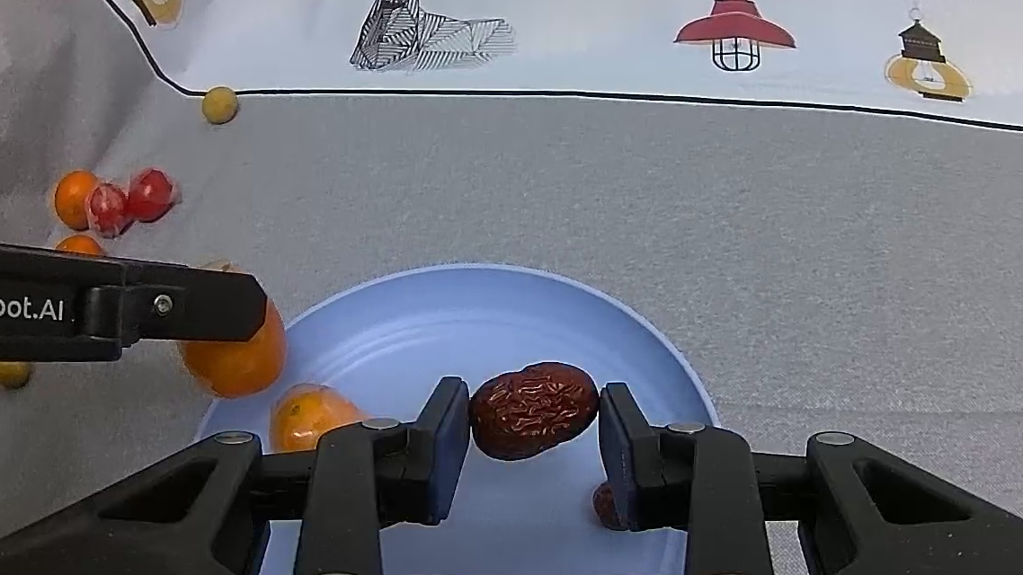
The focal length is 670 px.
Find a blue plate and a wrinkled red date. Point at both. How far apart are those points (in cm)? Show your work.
Blue plate: at (384, 340), depth ≈ 27.8 cm
Wrinkled red date: at (523, 413), depth ≈ 14.0 cm
Offset in the image plane ≈ 6.2 cm
Depth offset = 27.8 - 14.0 = 13.8 cm
Distance = √(offset in the image plane² + depth offset²) = √(6.2² + 13.8²) = 15.1 cm
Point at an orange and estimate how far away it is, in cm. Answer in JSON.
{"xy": [69, 199], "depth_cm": 35.2}
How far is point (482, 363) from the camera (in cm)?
27.0
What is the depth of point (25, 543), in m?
0.052
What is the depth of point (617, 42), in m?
0.437
